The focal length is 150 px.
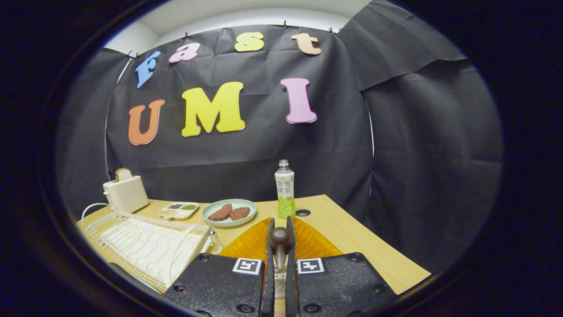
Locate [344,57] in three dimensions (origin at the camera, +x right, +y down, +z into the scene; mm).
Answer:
(422, -784, 720)

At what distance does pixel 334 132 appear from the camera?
0.758 meters

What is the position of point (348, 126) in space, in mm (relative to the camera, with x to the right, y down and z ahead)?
(366, -200, 754)

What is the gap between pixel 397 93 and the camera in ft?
1.595

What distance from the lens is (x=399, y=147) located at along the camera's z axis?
554 millimetres

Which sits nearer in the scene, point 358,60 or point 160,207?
point 160,207

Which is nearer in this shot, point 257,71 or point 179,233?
point 179,233

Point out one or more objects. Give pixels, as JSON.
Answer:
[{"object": "spoon", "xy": [280, 237]}, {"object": "orange plate", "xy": [252, 244]}]

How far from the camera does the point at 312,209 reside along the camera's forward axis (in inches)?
20.01

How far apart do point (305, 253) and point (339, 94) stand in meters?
0.886

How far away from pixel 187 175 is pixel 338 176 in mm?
790

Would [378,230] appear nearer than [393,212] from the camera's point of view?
No

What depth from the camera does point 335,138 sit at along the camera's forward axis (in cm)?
76.0

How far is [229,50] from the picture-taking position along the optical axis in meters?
0.636

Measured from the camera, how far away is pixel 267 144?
70.9 centimetres

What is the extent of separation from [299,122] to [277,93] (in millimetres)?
210

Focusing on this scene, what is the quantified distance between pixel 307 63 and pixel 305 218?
918 mm

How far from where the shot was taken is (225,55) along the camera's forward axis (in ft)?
2.086
